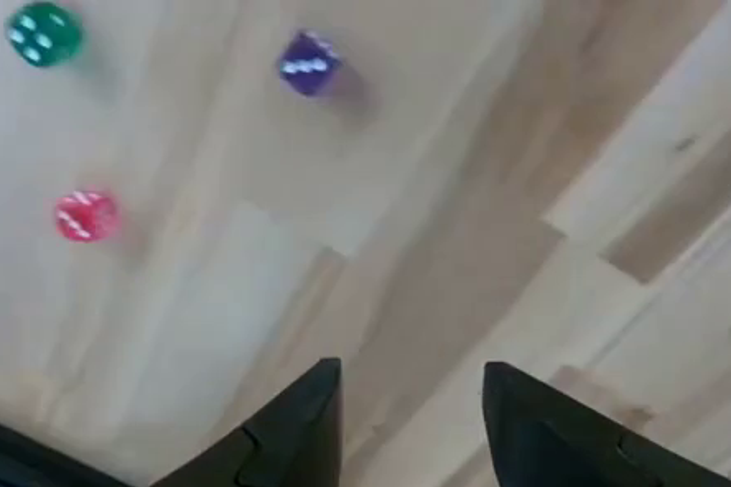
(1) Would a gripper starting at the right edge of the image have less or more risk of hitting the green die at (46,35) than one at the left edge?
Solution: less
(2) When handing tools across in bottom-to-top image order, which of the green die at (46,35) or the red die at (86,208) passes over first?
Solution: the red die
